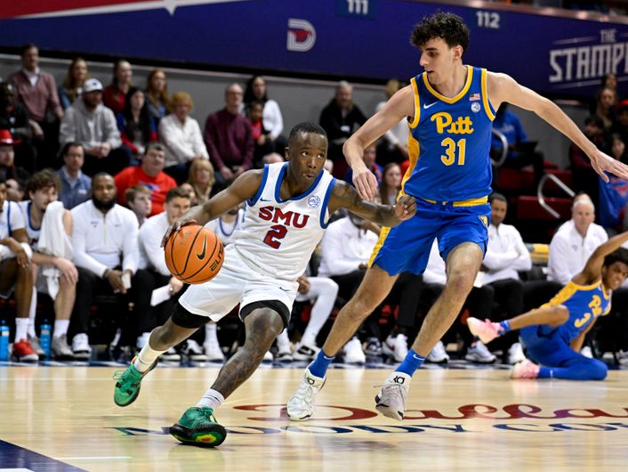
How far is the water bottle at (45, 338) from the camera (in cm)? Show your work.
Endpoints: (46, 322), (45, 358)
Physical span ~ 31.2 cm
Apparent span = sqrt((46 - 45)**2 + (358 - 322)**2) = 36 px
Focal length ~ 1990 px
Distance from the camera = focal length * physical span / apparent span = 1990 * 31.2 / 36 = 1724.7 cm
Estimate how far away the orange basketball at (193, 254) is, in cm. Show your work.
Endpoints: (164, 253), (224, 253)
Physical span ~ 27.1 cm
Apparent span = 224 - 164 = 60 px
Distance from the camera = focal length * physical span / apparent span = 1990 * 27.1 / 60 = 898.8 cm
